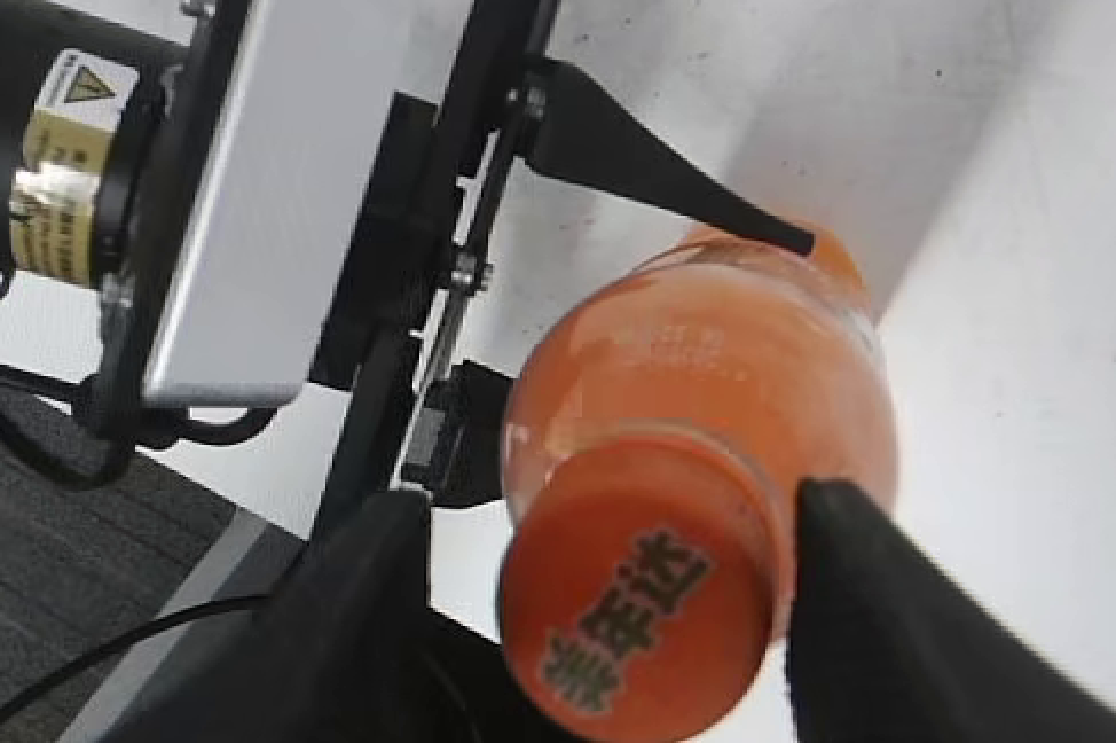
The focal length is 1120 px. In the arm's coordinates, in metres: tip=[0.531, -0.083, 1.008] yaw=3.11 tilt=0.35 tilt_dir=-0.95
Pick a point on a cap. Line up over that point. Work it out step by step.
Cap: at (640, 622)
Where the gripper would land: (613, 575)
Offset right in the image ≈ 0.005 m
Offset up in the image ≈ 0.000 m
Image right, in the arm's axes = (cos(yaw), sin(yaw)) = (cos(3.11), sin(3.11)) = (-1.000, 0.032)
Image up, in the arm's axes = (-sin(yaw), cos(yaw)) = (-0.032, -1.000)
Move = offset right × image right + offset up × image up = 0.005 × (-1.000, 0.032) + 0.000 × (-0.032, -1.000) = (-0.005, 0.000) m
Goal = tip + move = (0.531, -0.083) + (-0.005, 0.000) = (0.526, -0.083) m
Distance to move = √((-0.005)² + 0.000²) = 0.005 m
Lined up to begin with (within 0.02 m)? 0.005 < 0.02, so yes
